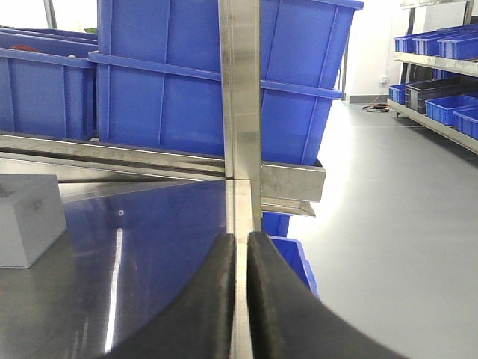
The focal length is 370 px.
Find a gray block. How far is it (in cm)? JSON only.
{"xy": [32, 215], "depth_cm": 43.5}
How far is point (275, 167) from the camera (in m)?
0.717
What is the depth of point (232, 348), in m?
0.320
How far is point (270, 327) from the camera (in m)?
0.067
